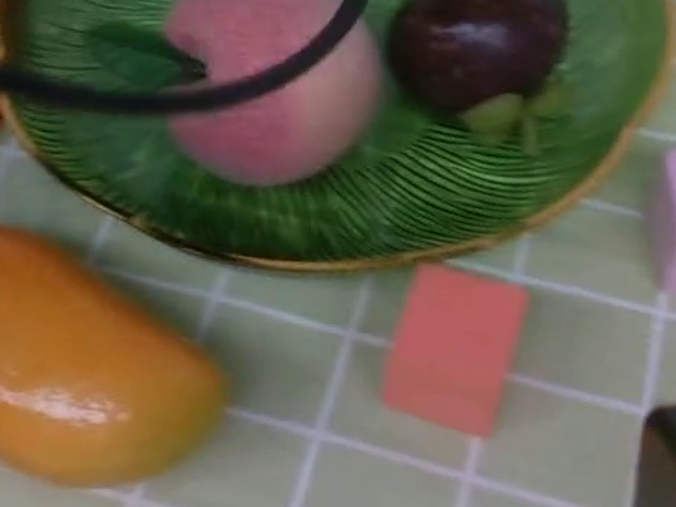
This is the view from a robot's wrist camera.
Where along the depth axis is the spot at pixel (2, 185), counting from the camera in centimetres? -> 48.8 centimeters
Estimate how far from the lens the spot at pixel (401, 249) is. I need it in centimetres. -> 46.7 centimeters
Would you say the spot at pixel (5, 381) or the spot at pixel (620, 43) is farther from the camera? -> the spot at pixel (620, 43)
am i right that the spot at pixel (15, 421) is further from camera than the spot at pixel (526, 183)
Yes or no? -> no
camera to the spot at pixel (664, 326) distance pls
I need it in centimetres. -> 46.4 centimeters
